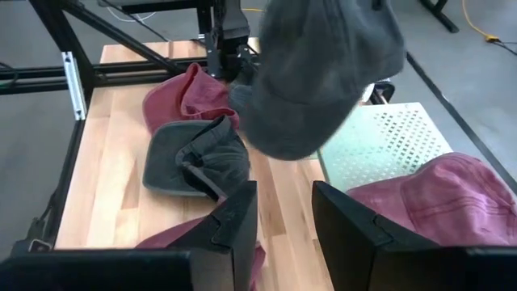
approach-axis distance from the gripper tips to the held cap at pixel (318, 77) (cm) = 14.8
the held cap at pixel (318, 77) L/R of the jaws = right
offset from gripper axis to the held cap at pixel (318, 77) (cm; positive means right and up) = [3.9, 3.1]
